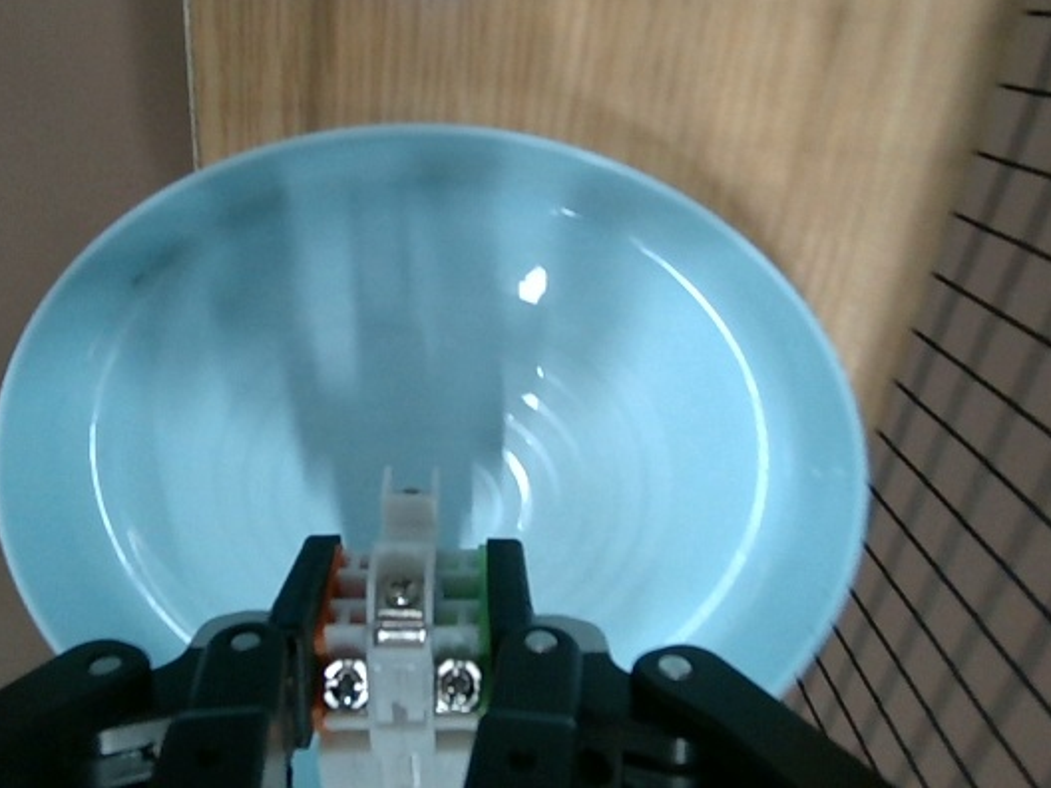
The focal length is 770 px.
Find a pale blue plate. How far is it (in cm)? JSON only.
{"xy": [496, 309], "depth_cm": 16.3}
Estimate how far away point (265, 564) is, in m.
0.189
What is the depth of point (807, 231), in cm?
16.3
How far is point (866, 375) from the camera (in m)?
0.175
